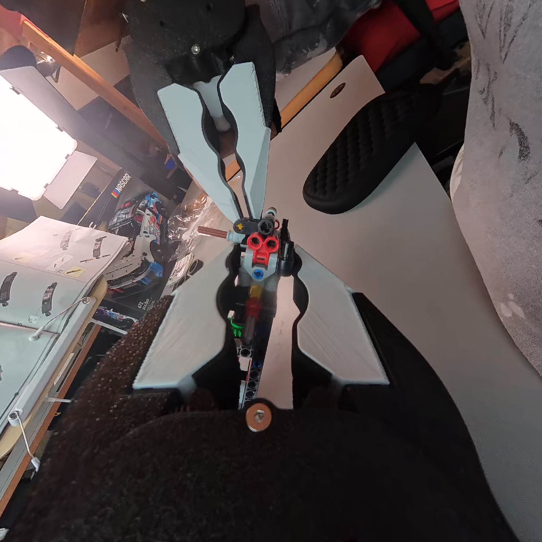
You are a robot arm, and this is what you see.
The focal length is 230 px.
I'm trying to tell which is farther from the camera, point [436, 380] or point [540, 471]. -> Point [540, 471].
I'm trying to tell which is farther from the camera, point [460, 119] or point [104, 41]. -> Point [104, 41].
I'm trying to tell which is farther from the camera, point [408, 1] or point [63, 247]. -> Point [408, 1].
